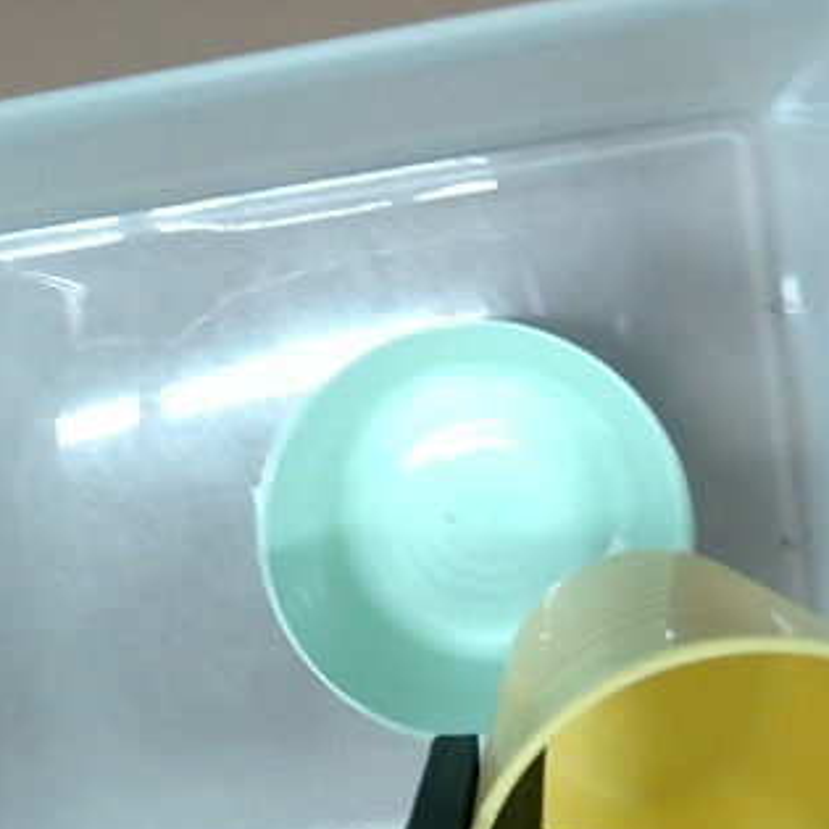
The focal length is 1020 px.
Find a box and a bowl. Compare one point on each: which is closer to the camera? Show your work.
Box: at (359, 59), depth ≈ 21.3 cm
Bowl: at (459, 506), depth ≈ 32.6 cm
Depths: 21.3 < 32.6
Closer: box
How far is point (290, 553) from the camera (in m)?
0.32
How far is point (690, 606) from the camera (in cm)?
16.2
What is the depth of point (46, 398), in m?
0.33
